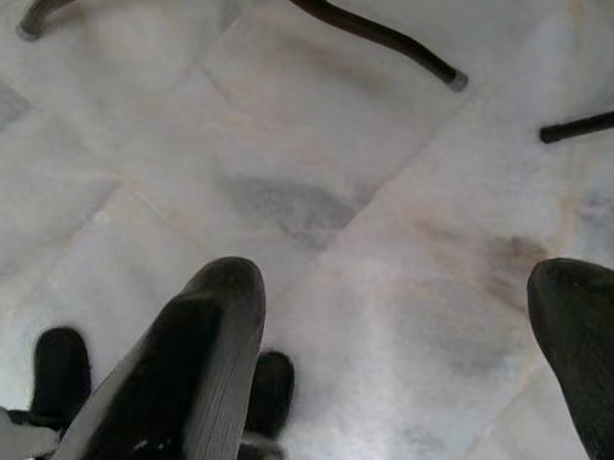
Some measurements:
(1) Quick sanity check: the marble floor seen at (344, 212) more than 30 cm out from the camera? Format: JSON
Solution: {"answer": true}
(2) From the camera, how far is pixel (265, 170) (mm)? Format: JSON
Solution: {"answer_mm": 686}
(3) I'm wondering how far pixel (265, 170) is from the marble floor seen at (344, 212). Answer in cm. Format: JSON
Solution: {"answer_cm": 12.5}
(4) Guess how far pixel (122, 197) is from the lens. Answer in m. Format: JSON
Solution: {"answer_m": 0.695}
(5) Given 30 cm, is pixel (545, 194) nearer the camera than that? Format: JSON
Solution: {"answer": false}
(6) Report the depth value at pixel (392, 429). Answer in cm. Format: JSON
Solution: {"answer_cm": 62.6}
